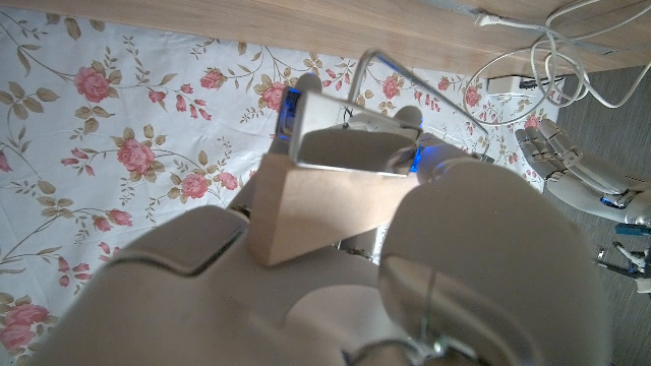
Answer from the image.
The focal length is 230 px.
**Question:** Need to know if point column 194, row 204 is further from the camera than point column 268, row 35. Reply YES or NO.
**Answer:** YES

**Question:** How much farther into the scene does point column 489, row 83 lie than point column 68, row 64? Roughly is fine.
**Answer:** 14 inches

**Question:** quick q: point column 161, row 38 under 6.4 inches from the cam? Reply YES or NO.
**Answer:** NO

